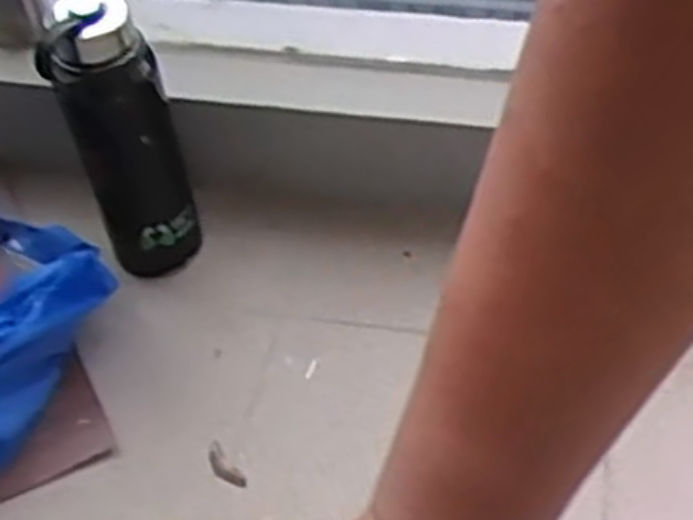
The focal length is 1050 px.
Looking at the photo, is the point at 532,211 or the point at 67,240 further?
the point at 67,240

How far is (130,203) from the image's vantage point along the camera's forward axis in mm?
953

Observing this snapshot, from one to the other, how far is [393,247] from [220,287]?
0.169 m

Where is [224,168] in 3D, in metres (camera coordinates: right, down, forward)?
(-0.118, -0.089, 1.038)

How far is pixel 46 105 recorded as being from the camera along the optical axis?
3.575 ft

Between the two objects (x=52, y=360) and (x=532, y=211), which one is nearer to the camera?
(x=532, y=211)

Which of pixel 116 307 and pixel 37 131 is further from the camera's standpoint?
pixel 37 131

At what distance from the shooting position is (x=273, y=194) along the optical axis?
104.1 centimetres

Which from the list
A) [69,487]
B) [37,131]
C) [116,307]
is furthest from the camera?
[37,131]

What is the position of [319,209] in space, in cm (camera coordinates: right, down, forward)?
(-2.6, -4.9, 103.1)

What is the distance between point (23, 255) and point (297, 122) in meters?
0.284

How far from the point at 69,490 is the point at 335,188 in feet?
1.209

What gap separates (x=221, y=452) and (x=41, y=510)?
0.490 feet

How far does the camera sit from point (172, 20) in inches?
41.67

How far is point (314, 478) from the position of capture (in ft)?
2.781

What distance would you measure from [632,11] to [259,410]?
0.669 metres

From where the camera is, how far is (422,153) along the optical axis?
0.968m

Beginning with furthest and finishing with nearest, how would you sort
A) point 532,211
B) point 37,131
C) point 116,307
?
point 37,131 → point 116,307 → point 532,211

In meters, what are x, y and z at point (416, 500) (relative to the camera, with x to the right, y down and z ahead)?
(0.021, 0.074, 0.320)

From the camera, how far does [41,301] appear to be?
0.898m

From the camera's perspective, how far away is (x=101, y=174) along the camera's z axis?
92.7 centimetres

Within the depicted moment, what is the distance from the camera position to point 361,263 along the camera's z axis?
3.307ft

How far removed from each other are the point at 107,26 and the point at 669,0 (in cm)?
66.2
